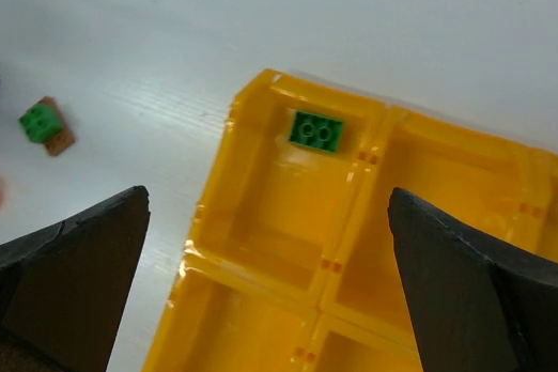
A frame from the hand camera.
Query: Please report the distance between the lens and the green-on-brown square brick located at column 42, row 123.
Result: 449 mm
Query: What's the actual width across the green-on-brown square brick located at column 42, row 123?
Result: 38 mm
